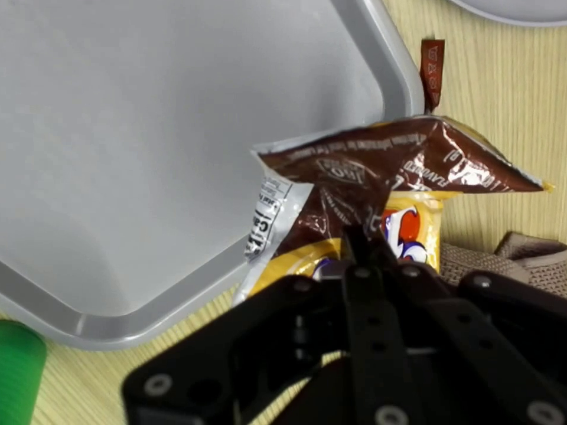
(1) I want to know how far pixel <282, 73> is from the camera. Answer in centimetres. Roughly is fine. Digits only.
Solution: 25
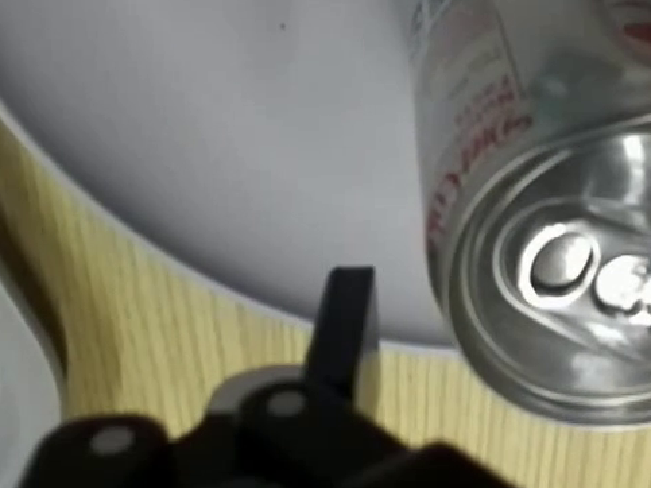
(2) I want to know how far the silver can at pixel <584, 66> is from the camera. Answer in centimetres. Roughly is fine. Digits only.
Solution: 14
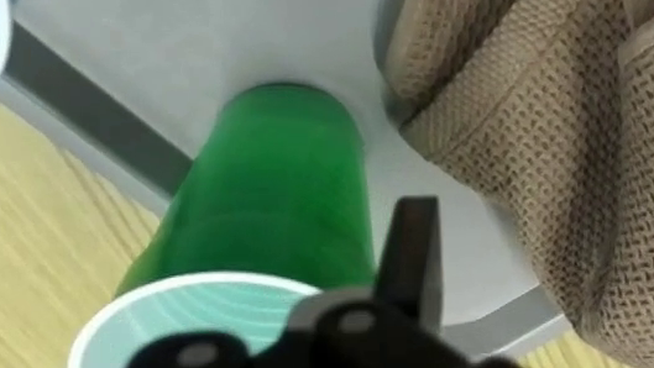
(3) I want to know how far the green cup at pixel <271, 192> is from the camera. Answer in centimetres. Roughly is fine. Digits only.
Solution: 28
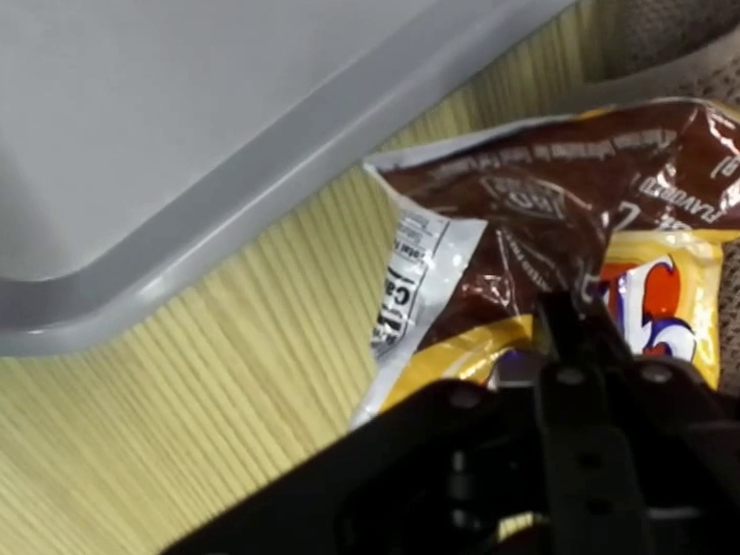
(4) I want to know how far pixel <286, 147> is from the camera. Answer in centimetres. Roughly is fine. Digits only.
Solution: 23
